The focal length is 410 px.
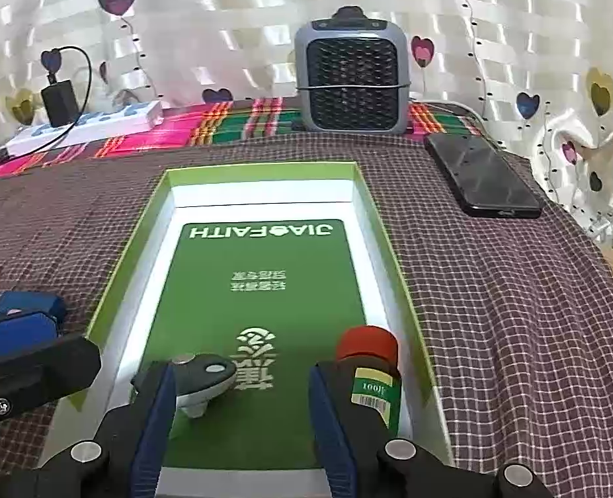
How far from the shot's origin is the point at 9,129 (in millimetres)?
581

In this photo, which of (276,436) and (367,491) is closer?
(367,491)

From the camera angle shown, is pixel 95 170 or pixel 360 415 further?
pixel 95 170

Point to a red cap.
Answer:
(369, 342)

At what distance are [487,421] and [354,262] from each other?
0.129 meters

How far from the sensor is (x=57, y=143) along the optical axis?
0.504m

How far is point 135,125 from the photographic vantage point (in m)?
0.503

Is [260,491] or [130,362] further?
[130,362]

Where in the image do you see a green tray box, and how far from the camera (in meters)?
[260, 177], 0.305 meters

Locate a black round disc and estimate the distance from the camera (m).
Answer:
(204, 372), 0.167 m

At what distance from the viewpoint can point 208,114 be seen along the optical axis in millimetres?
543

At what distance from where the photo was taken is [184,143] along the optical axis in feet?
1.495

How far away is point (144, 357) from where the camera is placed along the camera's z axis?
0.193 meters

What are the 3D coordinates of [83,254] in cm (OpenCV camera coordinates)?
(-16.7, 0.3, 27.5)

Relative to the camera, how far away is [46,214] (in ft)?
1.097

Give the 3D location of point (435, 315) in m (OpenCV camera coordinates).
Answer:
(0.073, 0.036, 0.218)

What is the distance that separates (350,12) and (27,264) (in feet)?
1.625

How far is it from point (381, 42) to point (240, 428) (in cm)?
36.3

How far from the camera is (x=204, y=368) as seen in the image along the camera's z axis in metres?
0.170

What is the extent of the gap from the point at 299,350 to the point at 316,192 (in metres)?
0.148
